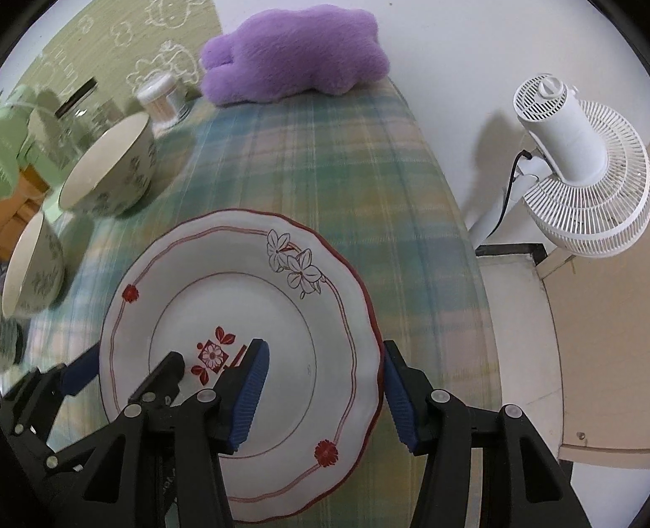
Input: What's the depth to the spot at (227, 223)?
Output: 14.0cm.
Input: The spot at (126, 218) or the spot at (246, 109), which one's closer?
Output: The spot at (126, 218).
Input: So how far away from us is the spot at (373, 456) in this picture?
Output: 11.1cm.
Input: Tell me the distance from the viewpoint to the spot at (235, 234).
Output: 13.9cm.
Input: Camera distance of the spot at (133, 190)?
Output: 17.9cm.
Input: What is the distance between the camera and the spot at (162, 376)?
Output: 10.7cm.
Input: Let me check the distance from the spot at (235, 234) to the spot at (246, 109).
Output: 21.6cm.
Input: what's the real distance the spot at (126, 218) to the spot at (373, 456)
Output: 29.5cm.
